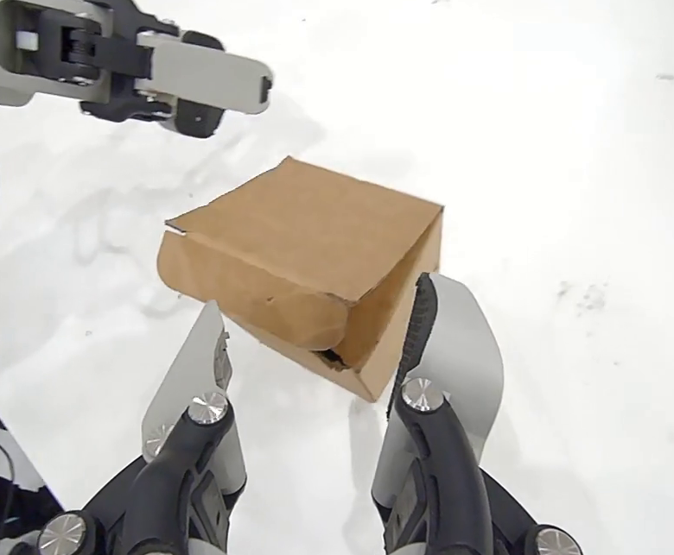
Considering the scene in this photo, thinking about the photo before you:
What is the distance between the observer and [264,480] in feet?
0.731

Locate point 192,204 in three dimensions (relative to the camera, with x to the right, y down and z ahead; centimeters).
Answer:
(-11.4, -5.4, 31.4)

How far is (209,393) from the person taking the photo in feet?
0.296

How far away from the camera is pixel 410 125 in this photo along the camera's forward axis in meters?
0.296

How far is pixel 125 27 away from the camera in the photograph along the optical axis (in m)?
0.165

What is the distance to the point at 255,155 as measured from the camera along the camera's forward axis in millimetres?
319

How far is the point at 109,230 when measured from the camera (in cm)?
32.5

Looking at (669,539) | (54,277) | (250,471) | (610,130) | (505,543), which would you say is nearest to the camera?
(505,543)

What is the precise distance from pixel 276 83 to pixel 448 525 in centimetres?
35.3

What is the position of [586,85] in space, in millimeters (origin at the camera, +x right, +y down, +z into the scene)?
(163, -128, 277)

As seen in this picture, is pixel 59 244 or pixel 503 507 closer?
pixel 503 507

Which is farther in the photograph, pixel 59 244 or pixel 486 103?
pixel 59 244

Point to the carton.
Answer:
(303, 237)

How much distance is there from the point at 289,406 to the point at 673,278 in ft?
0.728

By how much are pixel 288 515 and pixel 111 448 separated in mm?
125

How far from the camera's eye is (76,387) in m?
0.274

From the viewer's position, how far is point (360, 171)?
29.0 cm

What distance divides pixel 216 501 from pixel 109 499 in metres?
0.020
